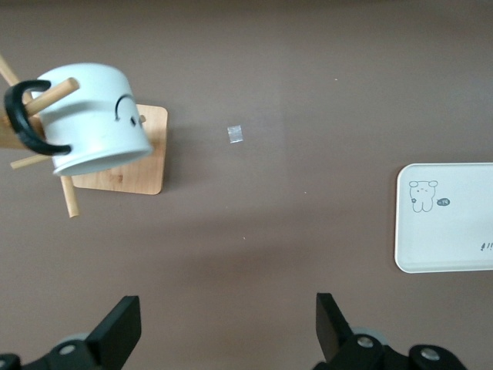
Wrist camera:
**How far is the cup at (95, 134) from me, looking through this camera? Report lengths in metres. Reply in plain English.**
I'd say 0.26 metres.

**How far does the black loop handle at (26, 134) sit to either side of the jaws? Report lengths in metres. Reply in plain English.**
0.16 metres left, more or less.

**What planar move lines the claw up with the cup at (95, 134), no forward motion? Report lengths in metres. Reply in plain English.**
Correction is 0.13 metres left and 0.10 metres up.

